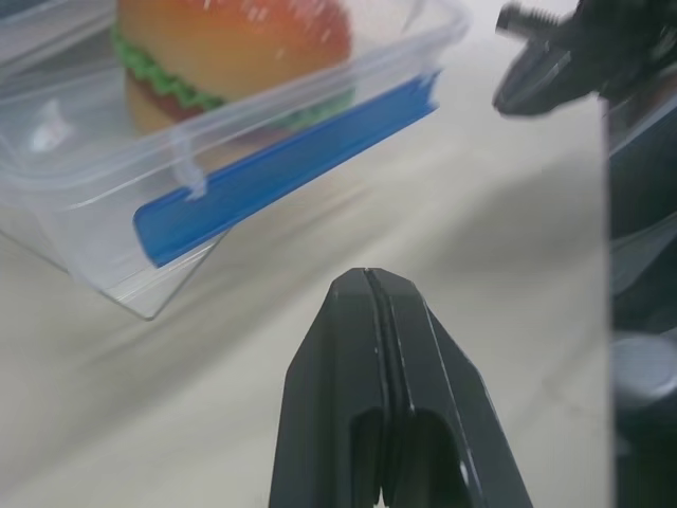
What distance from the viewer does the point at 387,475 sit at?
0.208 ft

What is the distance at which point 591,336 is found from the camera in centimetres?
21.7

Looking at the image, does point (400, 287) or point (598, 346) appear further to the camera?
point (598, 346)

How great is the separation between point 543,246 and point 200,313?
0.194 meters

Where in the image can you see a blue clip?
(285, 168)

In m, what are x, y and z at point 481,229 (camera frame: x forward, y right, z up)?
(0.242, 0.083, 0.015)

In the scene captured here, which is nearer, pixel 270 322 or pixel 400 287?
pixel 400 287

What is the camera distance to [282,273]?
201mm

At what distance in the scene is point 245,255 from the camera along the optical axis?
201mm

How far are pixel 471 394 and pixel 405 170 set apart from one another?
0.676 ft

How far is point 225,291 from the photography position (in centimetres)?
18.9

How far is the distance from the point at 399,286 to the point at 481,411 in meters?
0.027

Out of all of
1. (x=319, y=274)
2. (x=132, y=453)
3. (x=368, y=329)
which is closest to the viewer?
(x=368, y=329)

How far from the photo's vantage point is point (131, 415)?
155mm

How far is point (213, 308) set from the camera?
0.603ft

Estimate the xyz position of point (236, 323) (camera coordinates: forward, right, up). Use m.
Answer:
(0.183, -0.045, -0.030)

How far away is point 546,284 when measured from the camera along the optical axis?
9.05 inches
